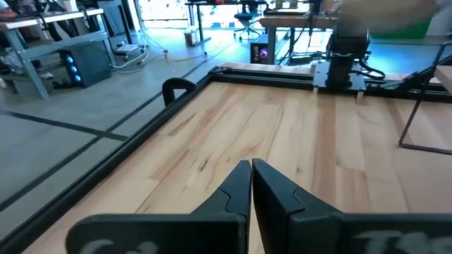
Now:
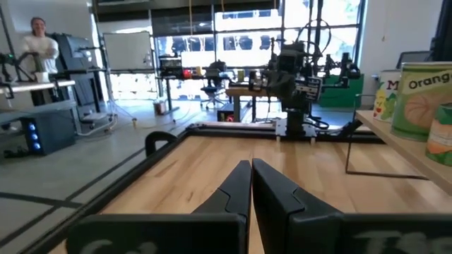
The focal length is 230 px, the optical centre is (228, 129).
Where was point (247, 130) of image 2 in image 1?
[279, 77]
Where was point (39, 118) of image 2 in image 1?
[74, 50]
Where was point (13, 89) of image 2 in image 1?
[46, 19]
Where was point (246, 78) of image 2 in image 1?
[286, 4]
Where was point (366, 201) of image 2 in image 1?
[422, 190]
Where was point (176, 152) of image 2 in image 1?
[194, 104]
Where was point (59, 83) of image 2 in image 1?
[88, 12]
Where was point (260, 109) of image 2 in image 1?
[299, 43]
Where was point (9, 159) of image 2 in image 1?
[57, 89]
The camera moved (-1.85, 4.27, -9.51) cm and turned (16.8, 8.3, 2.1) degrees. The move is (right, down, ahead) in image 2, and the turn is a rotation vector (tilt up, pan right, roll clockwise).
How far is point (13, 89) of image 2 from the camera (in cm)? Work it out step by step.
Match in image 1: (46, 19)
Lens distortion: small
With the camera's turn undone = (46, 19) rotated by (-16.8, -8.3, -2.1) degrees = (3, 92)
Disparity in x = 3 - 13 = -10 px
Pixels from centre = 3 - 228 = -225 px
Depth = (focal length * move right - pixels from centre * move ahead) / disparity = (230 * (-1.85) - (-225) * (-9.51)) / (-10) = (-425.5 - 2139.75) / (-10) = -2565.25 / (-10) = 256.5 cm
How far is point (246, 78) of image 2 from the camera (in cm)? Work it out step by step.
Match in image 1: (286, 4)
Lens distortion: small
With the camera's turn undone = (286, 4) rotated by (-16.8, -8.3, -2.1) degrees = (244, 82)
Disparity in y = 82 - 78 = 4 px, too small to triangulate
Depth by eye: about 230.6 cm
